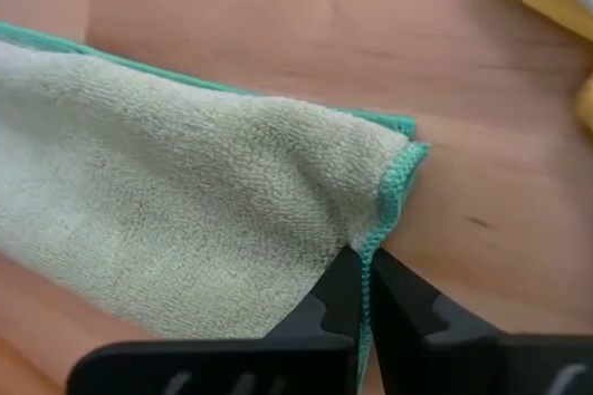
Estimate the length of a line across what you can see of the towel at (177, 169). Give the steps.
Physical size ≈ 9.5 cm
Edge pixels: (141, 325), (199, 80)
Apparent size = √((199 - 141)² + (325 - 80)²) = 252 px
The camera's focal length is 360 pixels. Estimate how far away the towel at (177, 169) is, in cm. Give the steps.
Depth = focal length · physical size / apparent size = 360 · 9.5 / 252 = 13.6 cm
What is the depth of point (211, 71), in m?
0.129
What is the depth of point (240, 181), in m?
0.118
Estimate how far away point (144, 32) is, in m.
0.139
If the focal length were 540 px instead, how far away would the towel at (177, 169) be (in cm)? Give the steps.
Depth = focal length · physical size / apparent size = 540 · 9.5 / 252 = 20.4 cm
